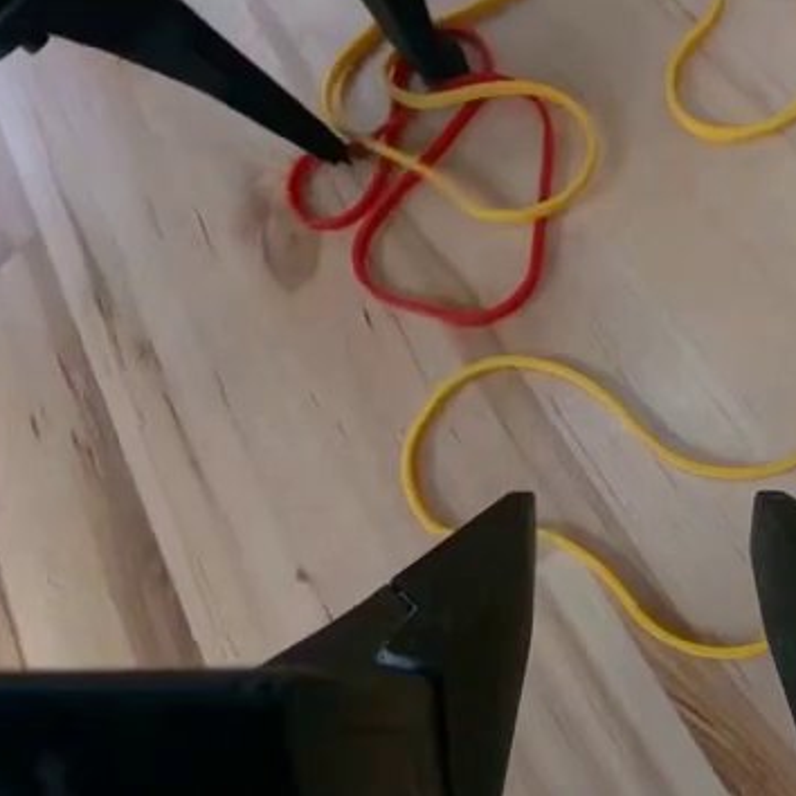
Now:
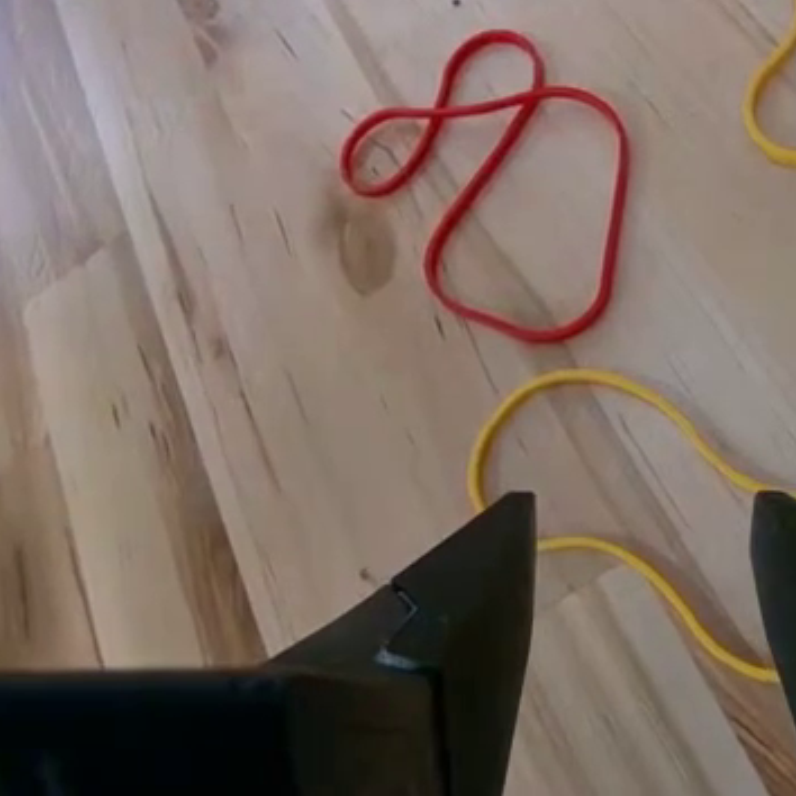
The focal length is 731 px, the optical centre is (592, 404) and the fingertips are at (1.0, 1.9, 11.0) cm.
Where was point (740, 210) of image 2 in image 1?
[665, 188]
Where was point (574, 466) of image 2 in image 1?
[508, 453]
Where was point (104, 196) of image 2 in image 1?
[13, 199]
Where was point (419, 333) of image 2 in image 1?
[347, 326]
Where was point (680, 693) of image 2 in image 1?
[621, 675]
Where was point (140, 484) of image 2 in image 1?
[64, 496]
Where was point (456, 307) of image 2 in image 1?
[385, 298]
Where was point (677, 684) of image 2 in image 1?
[619, 666]
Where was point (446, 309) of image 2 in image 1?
[374, 300]
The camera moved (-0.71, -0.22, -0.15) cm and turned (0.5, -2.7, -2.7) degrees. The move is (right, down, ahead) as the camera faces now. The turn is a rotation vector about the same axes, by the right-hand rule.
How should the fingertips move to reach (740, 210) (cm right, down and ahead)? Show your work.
In image 1: (665, 188)
Lens distortion: small
Corrected for the turn = (665, 188) rotated by (-0.5, 2.7, 2.7) degrees = (710, 198)
Shift in x = 710 − 740 = -30 px
Pixels from centre = 710 − 592 = 118 px
Depth = (focal length × move right − pixels from centre × move ahead) ÷ shift = (731 × (-0.71) − 118 × (-0.15)) ÷ (-30) = (-519.01 − (-17.7)) ÷ (-30) = -501.31 ÷ (-30) = 16.7 cm
Right of the camera = (x − centre x) × depth ÷ focal length = (740 − 592) × 16.7 ÷ 731 = 3.4 cm
Down from the camera = (y − centre y) × depth ÷ focal length = (210 − 404) × 16.7 ÷ 731 = -4.4 cm
From the fingertips = (right, down, depth) − fingertips = (3.4, -4.4, 16.7) − (1.0, 1.9, 11.0) = (2.4, -6.3, 5.7) cm
Would the fingertips close on that exact spot? no
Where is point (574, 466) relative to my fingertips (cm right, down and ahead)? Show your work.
In image 1: (508, 453)
Lens distortion: small
Corrected for the turn = (508, 453) rotated by (-0.5, 2.7, 2.7) degrees = (540, 456)
Shift in x = 540 − 574 = -34 px
Pixels from centre = 540 − 592 = -52 px
Depth = (focal length × move right − pixels from centre × move ahead) ÷ shift = (731 × (-0.71) − (-52) × (-0.15)) ÷ (-34) = (-519.01 − 7.8) ÷ (-34) = -526.81 ÷ (-34) = 15.5 cm
Right of the camera = (x − centre x) × depth ÷ focal length = (574 − 592) × 15.5 ÷ 731 = -0.4 cm
Down from the camera = (y − centre y) × depth ÷ focal length = (466 − 404) × 15.5 ÷ 731 = 1.3 cm
From the fingertips = (right, down, depth) − fingertips = (-0.4, 1.3, 15.5) − (1.0, 1.9, 11.0) = (-1.4, -0.6, 4.5) cm
Would the fingertips close on that exact spot? no
